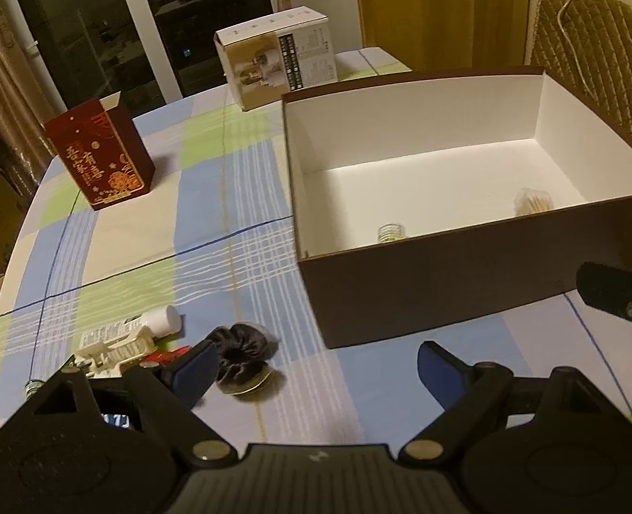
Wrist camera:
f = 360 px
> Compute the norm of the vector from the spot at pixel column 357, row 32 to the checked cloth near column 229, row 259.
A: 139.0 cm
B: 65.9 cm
B
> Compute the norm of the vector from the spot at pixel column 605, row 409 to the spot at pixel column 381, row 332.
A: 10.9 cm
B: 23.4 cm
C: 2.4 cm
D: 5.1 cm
B
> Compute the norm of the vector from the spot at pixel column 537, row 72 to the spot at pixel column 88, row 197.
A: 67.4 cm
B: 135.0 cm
A
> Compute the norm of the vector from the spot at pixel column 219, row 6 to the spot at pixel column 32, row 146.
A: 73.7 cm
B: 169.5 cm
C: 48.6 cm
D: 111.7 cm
D
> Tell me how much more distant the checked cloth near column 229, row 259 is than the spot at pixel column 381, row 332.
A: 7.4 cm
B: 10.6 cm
B
